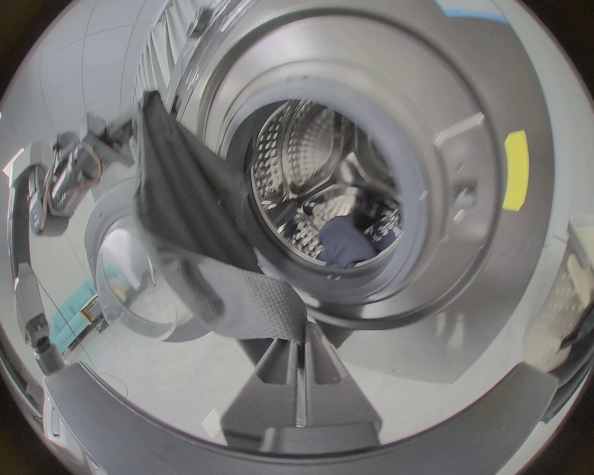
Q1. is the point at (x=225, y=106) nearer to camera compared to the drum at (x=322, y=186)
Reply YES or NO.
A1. YES

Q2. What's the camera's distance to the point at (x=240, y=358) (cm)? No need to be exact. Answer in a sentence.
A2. From the viewpoint of this photo, the point at (x=240, y=358) is 53 cm away.

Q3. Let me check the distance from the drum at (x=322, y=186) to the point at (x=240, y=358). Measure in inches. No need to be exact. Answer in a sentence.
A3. The straight-line distance between the drum at (x=322, y=186) and the point at (x=240, y=358) is 28 in.

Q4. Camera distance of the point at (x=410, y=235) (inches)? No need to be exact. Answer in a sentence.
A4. The point at (x=410, y=235) lies at roughly 6 in from the camera.

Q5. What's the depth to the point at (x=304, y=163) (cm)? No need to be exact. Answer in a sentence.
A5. Seen from the camera, the point at (x=304, y=163) lies at a depth of 49 cm.

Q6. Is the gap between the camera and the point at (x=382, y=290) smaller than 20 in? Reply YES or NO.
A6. YES

